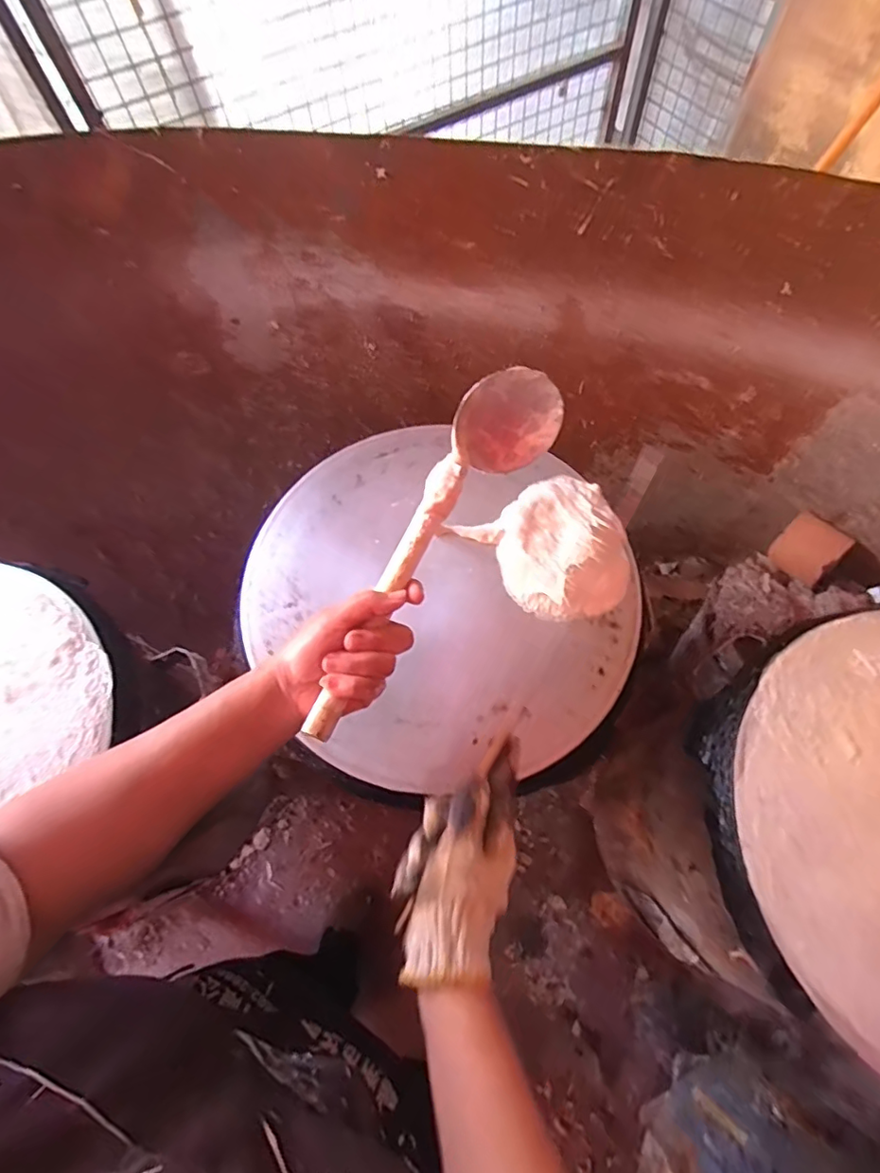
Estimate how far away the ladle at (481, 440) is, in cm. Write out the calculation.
Edges: (559, 391), (302, 727)
Real span ≈ 33.9 cm
Span in the image = sqrt((559 - 302)^2 + (727 - 391)^2) = 423 px
Focal length ≈ 540 px
Depth = focal length * real span / span in the image = 540 * 33.9 / 423 = 43.3 cm
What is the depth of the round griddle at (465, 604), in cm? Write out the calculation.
Edges: (238, 612), (643, 612)
Real span ≈ 39.8 cm
Span in the image = 643 - 238 = 405 px
Depth = focal length * real span / span in the image = 540 * 39.8 / 405 = 53.1 cm
